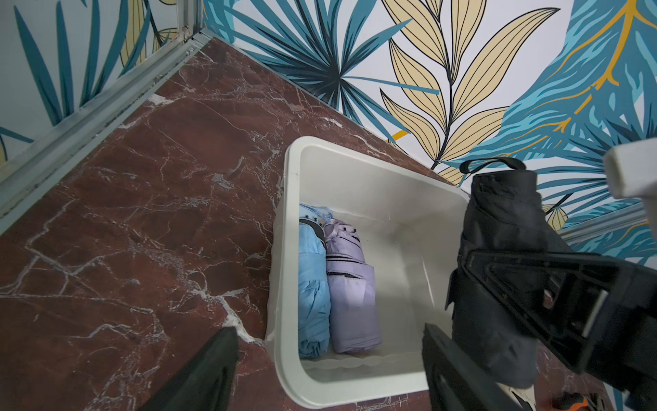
- How far is the storage box @ x=404, y=210 in front of your fingers, counting only the gripper's forward direction? Use a full sentence.
- The approach-axis offset between the TCP and the storage box @ x=404, y=210 is 25.9 centimeters.
- Identify whether the storage box @ x=404, y=210 is left or right of the gripper in the image. Use a full sentence.
- Relative to my fingers, the storage box @ x=404, y=210 is on my right.
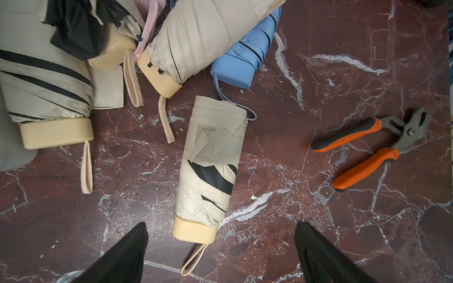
- How far is the umbrella @ x=216, y=132 in front of your fingers, counting only the gripper's forward direction? Use a full sentence.
- The approach-axis offset between the TCP and the umbrella @ x=216, y=132 is 9.8 centimeters.
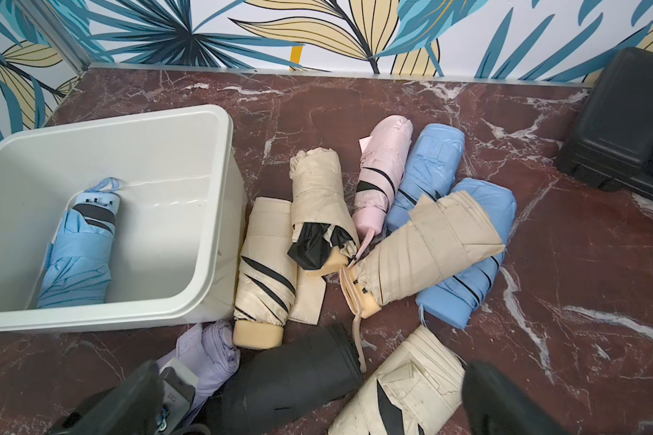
- How far is the beige umbrella @ x=406, y=399 in front of your fingers, counting only the gripper's forward direction? Use a full sentence.
- The approach-axis offset between the TCP and the beige umbrella @ x=406, y=399 is 12.2 centimeters.
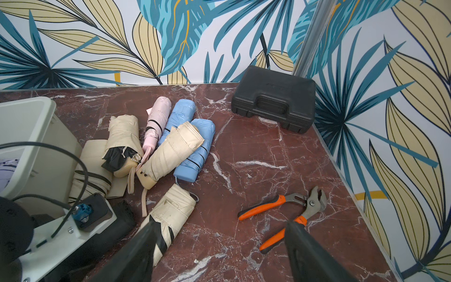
- How far is the beige umbrella @ x=184, y=140 in front of your fingers, counting only the gripper's forward direction? Use a full sentence.
- The approach-axis offset between the TCP and the beige umbrella @ x=184, y=140 is 25.5 centimeters.
